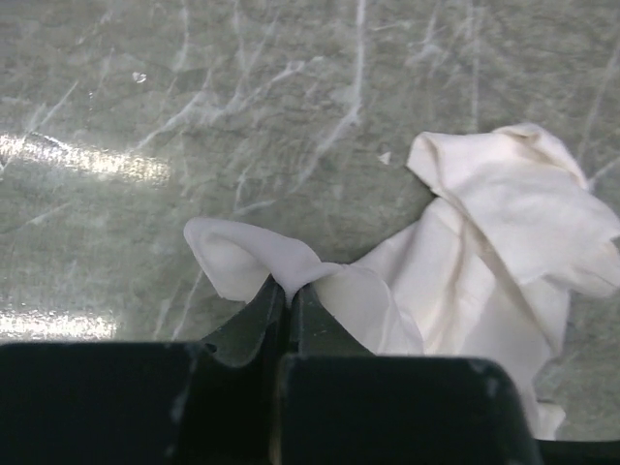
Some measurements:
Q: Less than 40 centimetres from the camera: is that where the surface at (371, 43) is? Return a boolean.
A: True
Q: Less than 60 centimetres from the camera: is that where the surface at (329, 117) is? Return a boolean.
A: True
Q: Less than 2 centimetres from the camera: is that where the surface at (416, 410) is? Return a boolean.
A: False
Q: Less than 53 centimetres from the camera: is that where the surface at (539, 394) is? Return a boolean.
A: True
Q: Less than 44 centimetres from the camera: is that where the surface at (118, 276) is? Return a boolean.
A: True
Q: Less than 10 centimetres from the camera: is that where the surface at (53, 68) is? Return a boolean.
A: False
